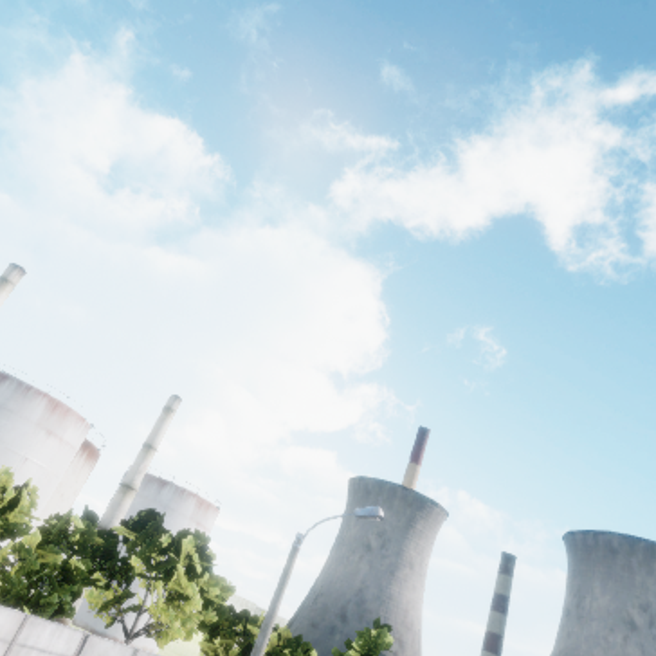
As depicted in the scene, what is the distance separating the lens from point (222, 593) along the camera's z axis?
33811 millimetres

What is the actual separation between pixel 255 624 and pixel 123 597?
964 centimetres

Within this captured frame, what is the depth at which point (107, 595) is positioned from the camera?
31.3m

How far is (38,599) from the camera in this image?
2562cm

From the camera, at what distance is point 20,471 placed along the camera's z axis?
5118 centimetres

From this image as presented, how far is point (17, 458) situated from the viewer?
5104 centimetres

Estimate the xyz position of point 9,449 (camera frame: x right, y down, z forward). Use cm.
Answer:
(-2827, 1077, 5072)

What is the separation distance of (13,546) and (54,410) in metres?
34.0

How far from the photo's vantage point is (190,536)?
3138 cm

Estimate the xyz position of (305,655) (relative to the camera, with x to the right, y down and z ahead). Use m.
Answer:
(-1.74, 23.46, 42.17)

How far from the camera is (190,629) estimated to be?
1272 inches

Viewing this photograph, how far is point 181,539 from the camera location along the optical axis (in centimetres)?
3174

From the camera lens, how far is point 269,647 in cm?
3437

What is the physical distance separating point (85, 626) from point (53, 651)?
4815 centimetres

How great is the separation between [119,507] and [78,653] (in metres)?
41.5

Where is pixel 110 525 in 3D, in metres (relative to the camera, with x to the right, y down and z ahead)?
(-23.03, 20.77, 60.89)
